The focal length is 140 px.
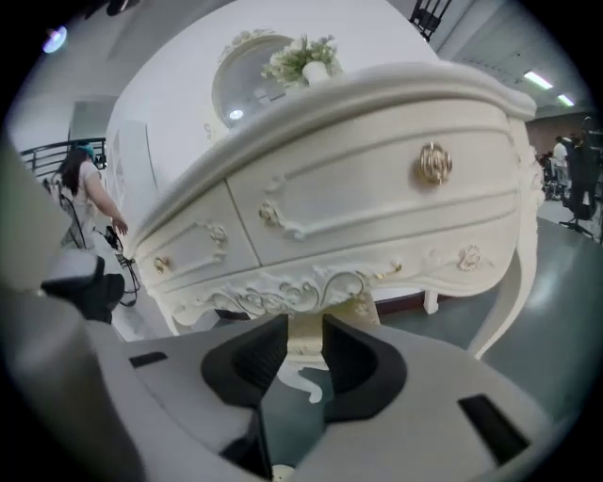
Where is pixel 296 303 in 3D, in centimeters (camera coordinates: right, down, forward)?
(-1.0, 7.5, 17.7)

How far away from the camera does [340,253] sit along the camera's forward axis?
142 millimetres

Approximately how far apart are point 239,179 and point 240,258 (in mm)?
98

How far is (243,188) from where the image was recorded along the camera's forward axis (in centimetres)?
14.2

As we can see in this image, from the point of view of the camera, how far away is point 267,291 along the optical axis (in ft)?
0.59

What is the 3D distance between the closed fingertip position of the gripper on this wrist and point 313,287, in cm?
5.9

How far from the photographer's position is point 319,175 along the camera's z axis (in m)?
0.12

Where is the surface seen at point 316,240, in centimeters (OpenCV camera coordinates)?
(1.2, -0.5, 14.5)

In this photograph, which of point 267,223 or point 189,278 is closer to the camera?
point 267,223

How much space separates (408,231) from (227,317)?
1.44 m

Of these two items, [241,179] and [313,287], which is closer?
[241,179]

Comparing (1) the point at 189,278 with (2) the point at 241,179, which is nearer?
(2) the point at 241,179

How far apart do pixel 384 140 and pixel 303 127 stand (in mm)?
70

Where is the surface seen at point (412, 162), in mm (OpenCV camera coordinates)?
(90, -70, 92)

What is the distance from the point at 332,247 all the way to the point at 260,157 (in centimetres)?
11.6

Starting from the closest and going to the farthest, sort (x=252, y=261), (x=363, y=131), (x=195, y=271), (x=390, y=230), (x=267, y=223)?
(x=363, y=131) → (x=390, y=230) → (x=267, y=223) → (x=252, y=261) → (x=195, y=271)

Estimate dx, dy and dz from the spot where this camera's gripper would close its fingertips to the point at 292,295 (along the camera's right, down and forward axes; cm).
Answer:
(-0.8, 0.9, 6.6)

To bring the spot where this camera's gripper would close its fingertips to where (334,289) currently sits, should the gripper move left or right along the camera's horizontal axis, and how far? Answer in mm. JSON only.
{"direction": "right", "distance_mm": 42}

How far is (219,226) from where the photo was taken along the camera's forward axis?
0.17 m

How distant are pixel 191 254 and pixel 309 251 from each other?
189 millimetres

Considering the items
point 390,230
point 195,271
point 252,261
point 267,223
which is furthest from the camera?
point 195,271

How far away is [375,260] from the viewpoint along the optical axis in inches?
5.21

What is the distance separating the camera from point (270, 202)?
141mm

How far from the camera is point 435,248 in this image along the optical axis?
0.11 metres

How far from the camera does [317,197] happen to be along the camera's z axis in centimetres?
12.7

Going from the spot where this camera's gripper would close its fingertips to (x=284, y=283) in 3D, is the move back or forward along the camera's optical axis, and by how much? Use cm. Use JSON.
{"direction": "forward", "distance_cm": 6.4}

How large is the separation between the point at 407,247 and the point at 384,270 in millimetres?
32
